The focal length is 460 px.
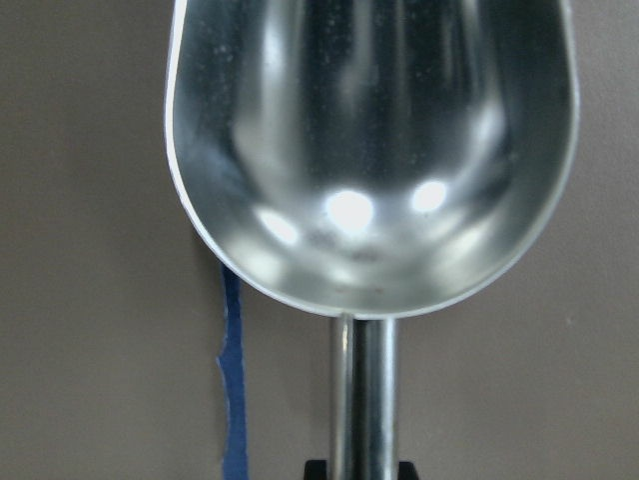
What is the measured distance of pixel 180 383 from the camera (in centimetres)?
17.2

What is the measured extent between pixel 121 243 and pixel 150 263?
12 millimetres

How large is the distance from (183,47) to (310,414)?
13.2 centimetres

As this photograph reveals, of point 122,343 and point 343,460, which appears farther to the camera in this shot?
point 122,343

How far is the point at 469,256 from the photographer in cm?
12.7

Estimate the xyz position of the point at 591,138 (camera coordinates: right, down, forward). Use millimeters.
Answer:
(91, -34, 155)

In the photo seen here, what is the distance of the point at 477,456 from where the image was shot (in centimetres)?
17.9

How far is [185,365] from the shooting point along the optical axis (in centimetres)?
17.1

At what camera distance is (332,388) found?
4.70 inches

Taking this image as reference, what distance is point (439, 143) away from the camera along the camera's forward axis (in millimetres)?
135

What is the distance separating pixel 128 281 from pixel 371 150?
97mm

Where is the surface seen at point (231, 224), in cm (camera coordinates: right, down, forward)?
(-2.4, -0.4, 12.5)

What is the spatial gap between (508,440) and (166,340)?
135 mm

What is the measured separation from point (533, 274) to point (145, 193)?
13.9cm

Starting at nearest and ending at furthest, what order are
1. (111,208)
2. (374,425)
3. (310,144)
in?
(374,425)
(310,144)
(111,208)

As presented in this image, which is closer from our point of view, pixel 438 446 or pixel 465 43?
pixel 465 43

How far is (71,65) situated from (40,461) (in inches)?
5.84

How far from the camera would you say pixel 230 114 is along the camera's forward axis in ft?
0.42

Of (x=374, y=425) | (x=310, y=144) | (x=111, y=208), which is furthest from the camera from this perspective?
(x=111, y=208)

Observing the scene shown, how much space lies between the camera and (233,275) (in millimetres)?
163

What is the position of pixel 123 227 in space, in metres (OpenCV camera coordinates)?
(-0.069, -0.004, 0.160)

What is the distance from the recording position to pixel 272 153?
0.437 feet

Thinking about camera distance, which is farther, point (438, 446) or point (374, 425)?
point (438, 446)
